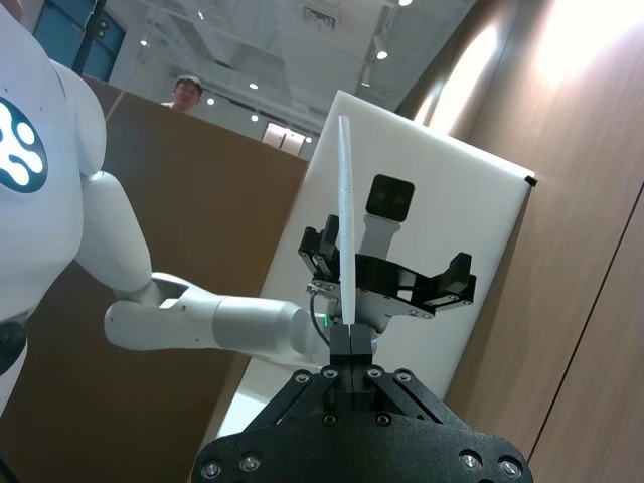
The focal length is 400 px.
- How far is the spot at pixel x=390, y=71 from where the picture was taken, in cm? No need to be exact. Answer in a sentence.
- The distance between the lens and the spot at pixel x=390, y=71 is 405 cm.
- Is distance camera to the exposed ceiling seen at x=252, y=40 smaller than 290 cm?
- No.
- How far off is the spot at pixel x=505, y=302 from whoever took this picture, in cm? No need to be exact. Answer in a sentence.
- The spot at pixel x=505, y=302 lies at roughly 88 cm from the camera.
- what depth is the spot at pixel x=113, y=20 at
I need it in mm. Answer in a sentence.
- The spot at pixel x=113, y=20 appears at a camera distance of 4600 mm.
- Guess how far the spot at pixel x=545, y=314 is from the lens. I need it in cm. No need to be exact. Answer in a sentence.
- The depth of the spot at pixel x=545, y=314 is 74 cm.
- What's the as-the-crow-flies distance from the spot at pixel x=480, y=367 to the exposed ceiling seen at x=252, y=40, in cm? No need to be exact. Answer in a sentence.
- The spot at pixel x=480, y=367 and the exposed ceiling seen at x=252, y=40 are 435 cm apart.
